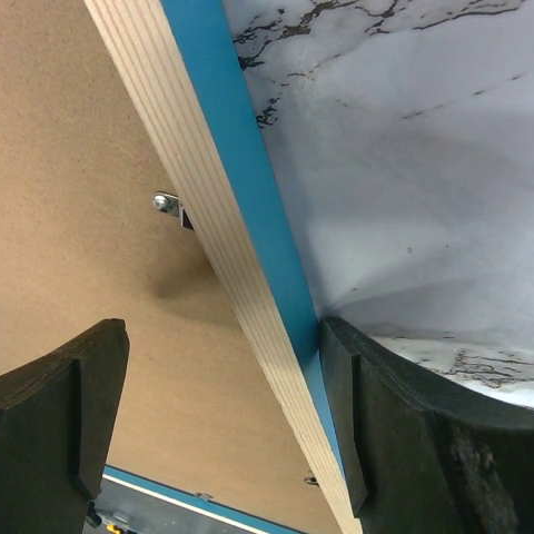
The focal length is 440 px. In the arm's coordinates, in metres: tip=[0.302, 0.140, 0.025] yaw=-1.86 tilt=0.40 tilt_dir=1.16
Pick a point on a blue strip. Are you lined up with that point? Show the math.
Blue strip: at (199, 25)
Spot straight below the gripper: (233, 307)
Gap right in the picture ≈ -0.003 m
Gap up in the picture ≈ 0.093 m
Picture right, in the arm's axes = (cos(yaw), sin(yaw)) = (cos(-1.86), sin(-1.86)) = (-0.285, -0.958)
Picture up, in the arm's axes = (-sin(yaw), cos(yaw)) = (0.958, -0.285)
Move = gap right × picture right + gap up × picture up = -0.003 × (-0.285, -0.958) + 0.093 × (0.958, -0.285) = (0.090, -0.024) m
Goal = tip + move = (0.302, 0.140) + (0.090, -0.024) = (0.392, 0.116) m
Length of the move = √(0.090² + (-0.024)²) = 0.093 m
Lined up (within 0.02 m)? 0.093 ≥ 0.02, so no
